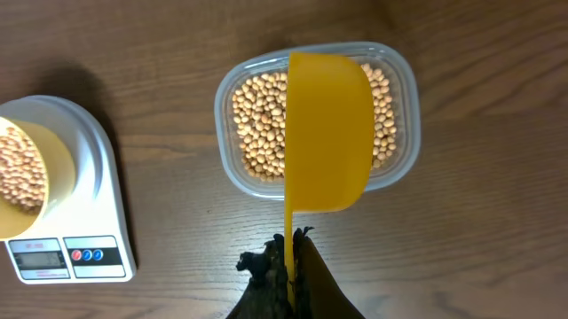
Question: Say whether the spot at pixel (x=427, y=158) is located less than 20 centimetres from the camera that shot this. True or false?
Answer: False.

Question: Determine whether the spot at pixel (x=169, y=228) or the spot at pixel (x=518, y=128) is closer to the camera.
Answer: spot at pixel (x=518, y=128)

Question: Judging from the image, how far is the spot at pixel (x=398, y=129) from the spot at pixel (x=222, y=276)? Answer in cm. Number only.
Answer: 25.1

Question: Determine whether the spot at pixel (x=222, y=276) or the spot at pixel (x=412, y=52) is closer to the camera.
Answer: spot at pixel (x=412, y=52)

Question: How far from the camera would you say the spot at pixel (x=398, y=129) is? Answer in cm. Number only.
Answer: 23.9

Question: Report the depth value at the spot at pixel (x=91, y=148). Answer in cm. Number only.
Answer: 29.8

